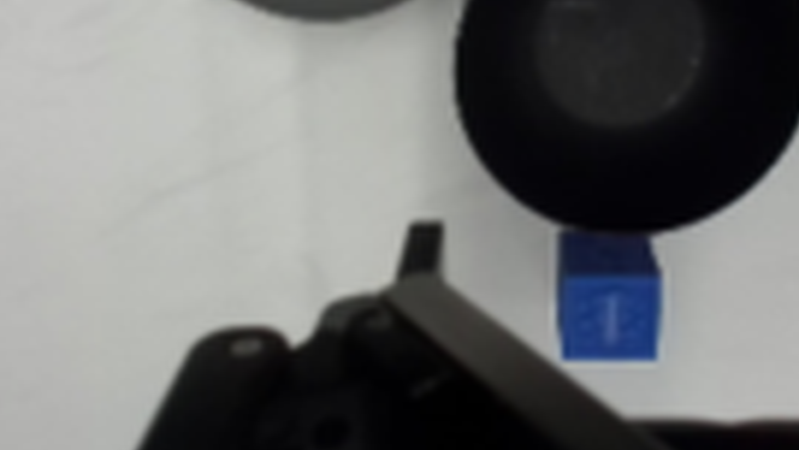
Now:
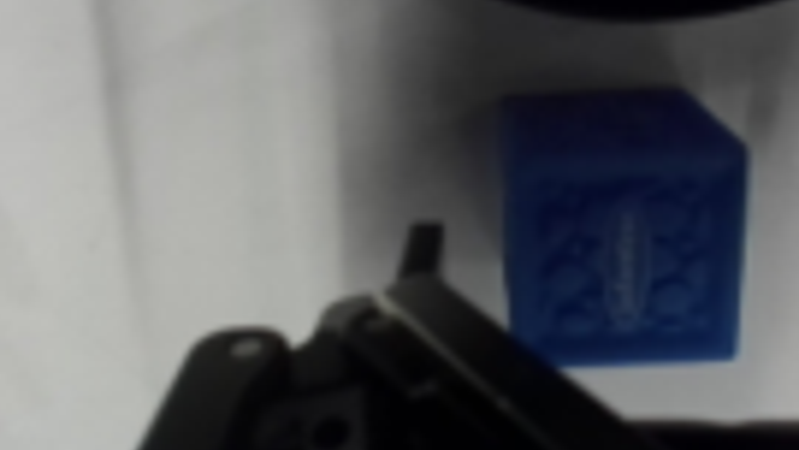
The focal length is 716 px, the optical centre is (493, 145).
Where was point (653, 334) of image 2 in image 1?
[616, 342]
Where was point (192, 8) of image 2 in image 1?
[421, 188]
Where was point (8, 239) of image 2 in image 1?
[325, 281]
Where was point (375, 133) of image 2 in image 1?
[497, 243]
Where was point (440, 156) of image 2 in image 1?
[526, 254]
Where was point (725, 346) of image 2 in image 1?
[646, 349]
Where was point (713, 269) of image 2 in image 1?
[641, 317]
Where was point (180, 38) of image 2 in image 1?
[414, 200]
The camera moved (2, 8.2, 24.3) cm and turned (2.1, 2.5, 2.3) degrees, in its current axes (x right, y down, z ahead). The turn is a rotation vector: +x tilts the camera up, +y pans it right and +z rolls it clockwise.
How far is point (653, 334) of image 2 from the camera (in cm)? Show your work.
Match in image 1: (616, 342)
Lens distortion: small
Without the rotation = (616, 342) rotated by (-2.1, -2.5, -2.3) degrees = (594, 365)
Parallax in x = 594 - 653 = -59 px
Pixels from centre = 594 - 493 = 101 px
Depth = (focal length * move right - pixels from centre * move ahead) / parallax = (716 * 2 - 101 * 24.3) / (-59) = (1432 - 2454.3) / (-59) = -1022.3 / (-59) = 17.3 cm
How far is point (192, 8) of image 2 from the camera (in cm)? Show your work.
Match in image 1: (421, 188)
Lens distortion: small
Without the rotation = (421, 188) rotated by (-2.1, -2.5, -2.3) degrees = (391, 218)
Parallax in y = 218 - 8 = 210 px
Pixels from centre = 218 - 145 = 73 px
Depth = (focal length * move down - pixels from centre * move ahead) / parallax = (716 * 8.2 - 73 * 24.3) / 210 = (5871.2 - 1773.9) / 210 = 4097.3 / 210 = 19.5 cm
